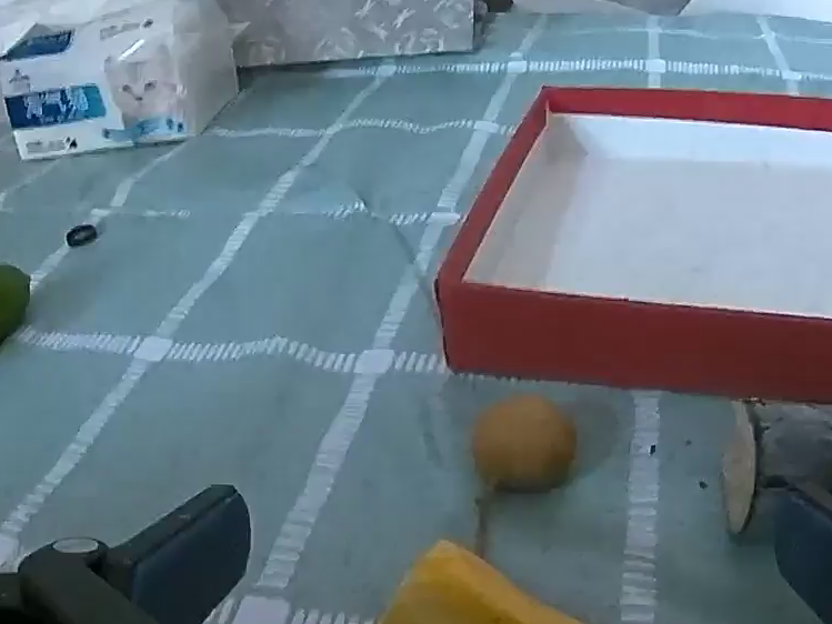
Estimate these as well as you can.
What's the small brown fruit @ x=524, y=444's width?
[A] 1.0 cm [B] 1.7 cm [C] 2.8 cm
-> C
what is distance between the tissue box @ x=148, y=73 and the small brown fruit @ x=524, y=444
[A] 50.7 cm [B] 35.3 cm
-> B
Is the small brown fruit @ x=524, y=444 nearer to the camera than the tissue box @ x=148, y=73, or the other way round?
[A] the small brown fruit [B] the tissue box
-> A
